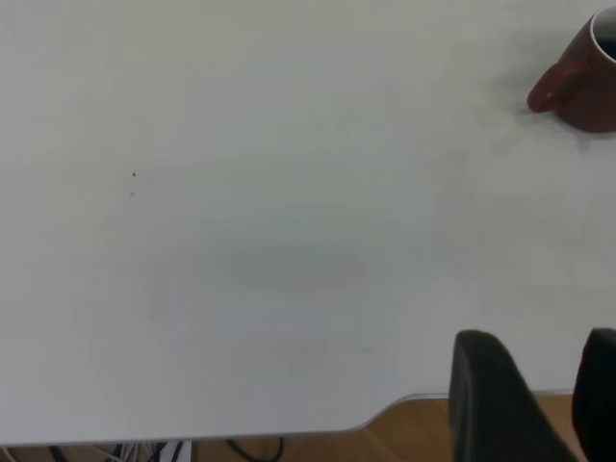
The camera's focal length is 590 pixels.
### From the spot at (218,223), how far is the cup seen at (587,77)? Use cm.
35.0 centimeters.

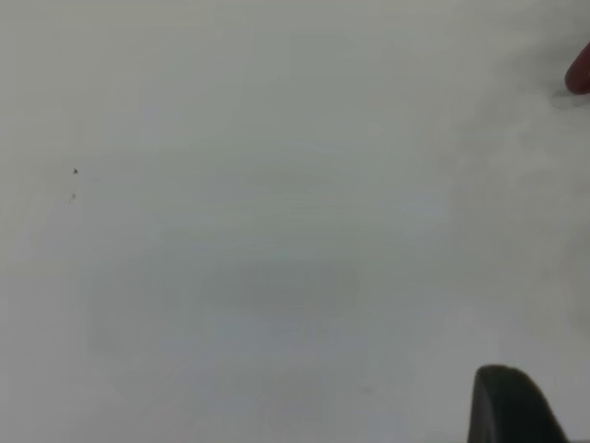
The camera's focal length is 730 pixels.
### From the spot at (505,406), how far is the spot at (576,377)? Use cm.
41.6 centimeters.

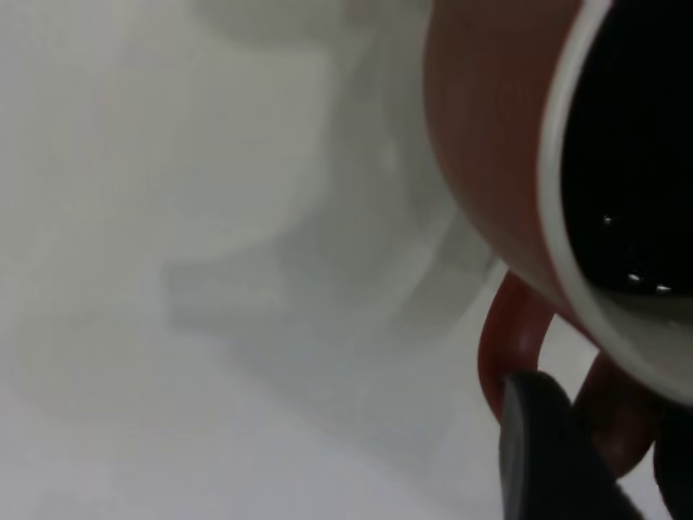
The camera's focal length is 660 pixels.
### From the spot at (100,27), how far is the spot at (172,59)? Use cm.
2.0 centimeters.

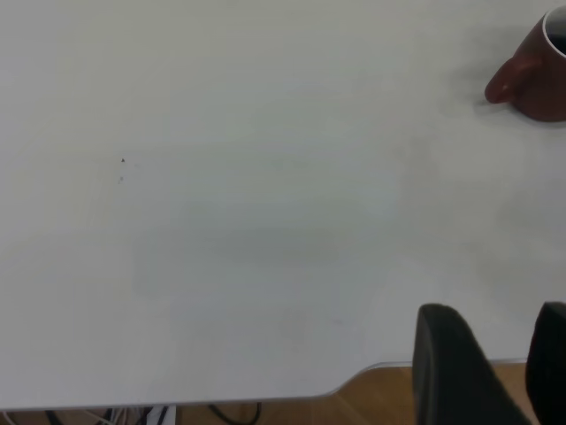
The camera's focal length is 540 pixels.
### From the red cup seen at (535,74), how far is the spot at (93,325)? Use cm.
47.3 centimeters.

